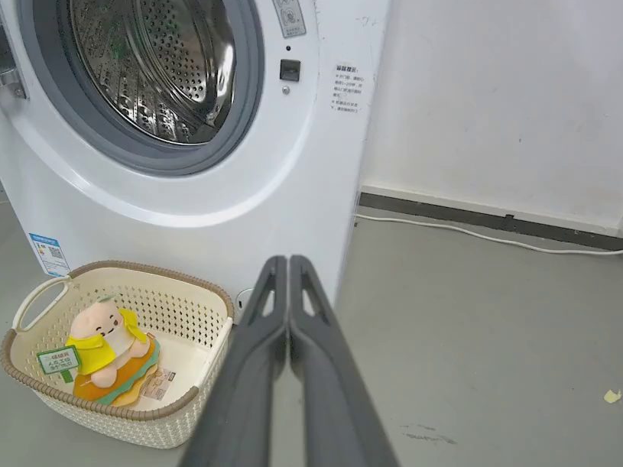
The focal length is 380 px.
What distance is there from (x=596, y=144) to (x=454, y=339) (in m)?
0.57

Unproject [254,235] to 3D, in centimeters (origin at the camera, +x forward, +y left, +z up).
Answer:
(54.2, 8.4, -0.3)

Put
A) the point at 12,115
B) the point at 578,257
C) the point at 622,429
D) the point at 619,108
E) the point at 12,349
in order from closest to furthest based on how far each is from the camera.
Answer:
the point at 12,349, the point at 12,115, the point at 622,429, the point at 619,108, the point at 578,257

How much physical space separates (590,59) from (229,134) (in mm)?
778

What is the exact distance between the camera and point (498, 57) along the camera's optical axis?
82.4cm

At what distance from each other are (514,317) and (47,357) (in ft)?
2.82

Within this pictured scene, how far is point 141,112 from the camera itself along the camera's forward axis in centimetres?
57.3

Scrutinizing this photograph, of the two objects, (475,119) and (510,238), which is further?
(510,238)

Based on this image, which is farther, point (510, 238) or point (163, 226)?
point (510, 238)

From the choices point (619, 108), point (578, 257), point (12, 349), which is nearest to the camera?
point (12, 349)

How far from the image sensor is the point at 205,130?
53.2 centimetres

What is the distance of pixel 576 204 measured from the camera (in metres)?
0.97

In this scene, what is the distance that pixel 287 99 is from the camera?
0.44 meters

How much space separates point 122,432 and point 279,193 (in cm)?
38.9

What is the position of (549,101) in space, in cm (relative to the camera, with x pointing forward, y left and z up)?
(85.5, -51.5, 28.8)

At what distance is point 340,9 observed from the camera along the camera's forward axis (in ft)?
1.18

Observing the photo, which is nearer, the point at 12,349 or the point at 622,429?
the point at 12,349

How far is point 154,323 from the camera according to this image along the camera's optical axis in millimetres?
658

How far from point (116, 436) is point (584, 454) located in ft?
2.33

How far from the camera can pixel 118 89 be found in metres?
0.58

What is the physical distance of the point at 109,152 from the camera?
541 mm

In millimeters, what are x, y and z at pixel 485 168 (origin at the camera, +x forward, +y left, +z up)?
(962, -424, 160)

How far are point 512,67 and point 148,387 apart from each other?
0.95m
